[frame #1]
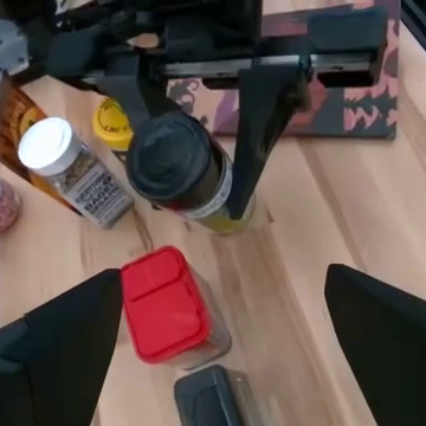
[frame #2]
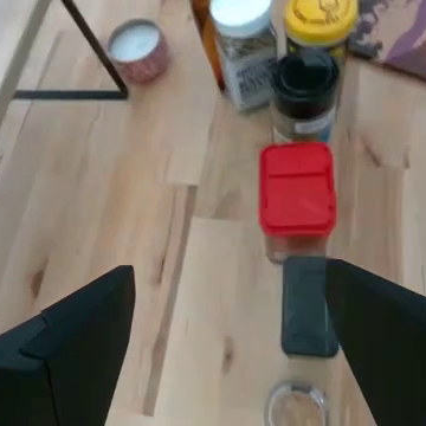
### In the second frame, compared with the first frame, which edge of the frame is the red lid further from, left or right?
Left.

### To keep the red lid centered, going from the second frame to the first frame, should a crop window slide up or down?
Down.

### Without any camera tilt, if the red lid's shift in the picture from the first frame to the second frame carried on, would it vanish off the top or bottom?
Top.

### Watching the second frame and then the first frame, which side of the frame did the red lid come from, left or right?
Right.

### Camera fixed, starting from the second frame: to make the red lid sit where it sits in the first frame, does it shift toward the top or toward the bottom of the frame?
Toward the bottom.

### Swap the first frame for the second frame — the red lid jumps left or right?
Right.

